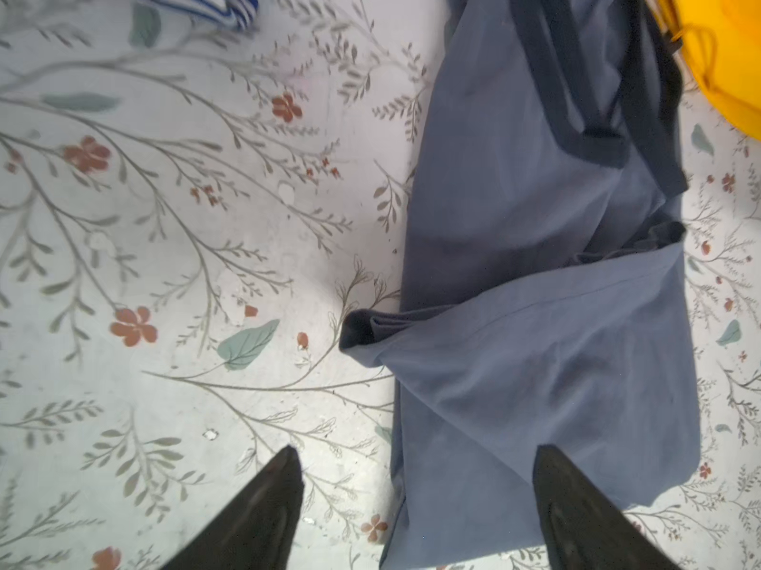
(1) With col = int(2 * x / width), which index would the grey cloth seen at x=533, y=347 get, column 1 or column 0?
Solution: column 1
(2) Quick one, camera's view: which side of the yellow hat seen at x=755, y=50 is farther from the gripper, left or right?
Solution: right
